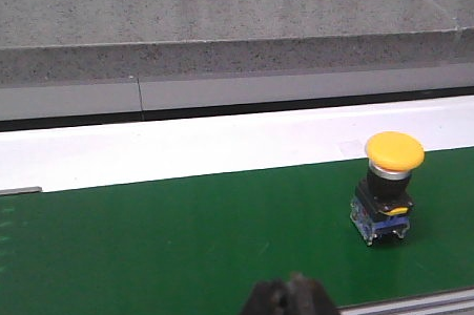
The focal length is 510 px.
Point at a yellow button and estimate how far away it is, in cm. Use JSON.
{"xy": [397, 151], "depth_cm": 32.9}
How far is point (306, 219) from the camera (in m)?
0.385
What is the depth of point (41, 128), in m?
0.577
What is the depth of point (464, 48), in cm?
61.5
